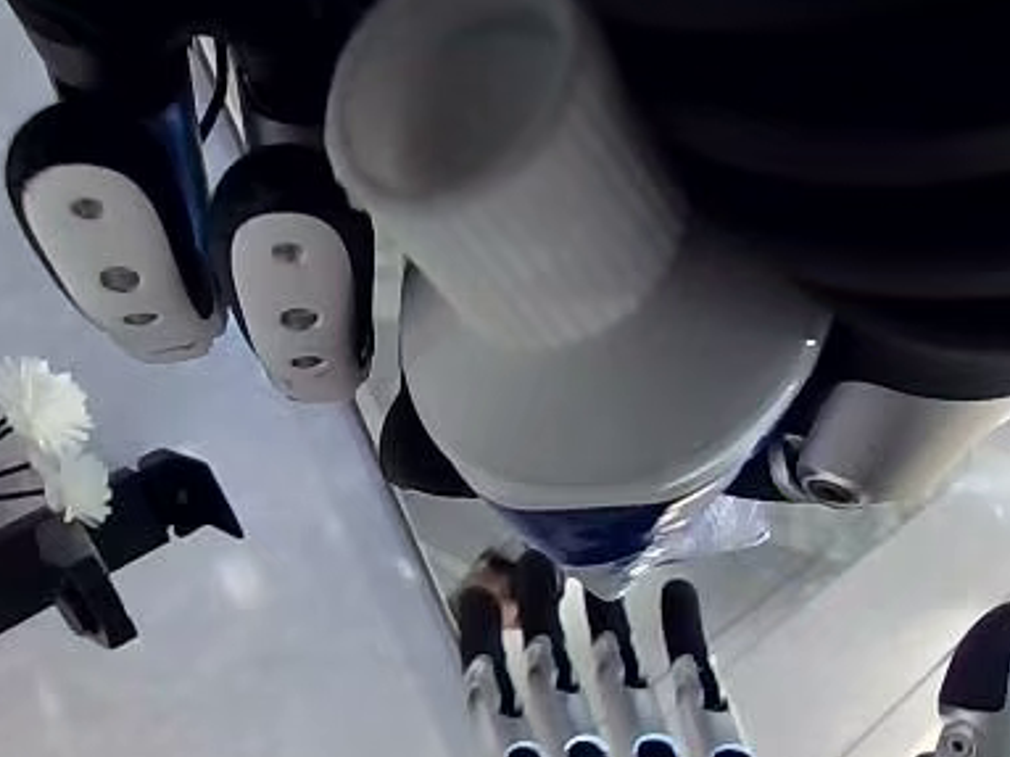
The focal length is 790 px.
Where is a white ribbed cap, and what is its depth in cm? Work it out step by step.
Position in the image: (481, 133)
Edges: (382, 0), (636, 306)
Size in pixels = √((636 − 382)² + (306 − 0)²) = 398 px
True size ≈ 3.0 cm
Distance = focal length × true size / size in pixels = 790 × 3.0 / 398 = 6.0 cm
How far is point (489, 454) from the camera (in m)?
0.076
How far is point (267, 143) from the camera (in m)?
0.100
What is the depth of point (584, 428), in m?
0.072
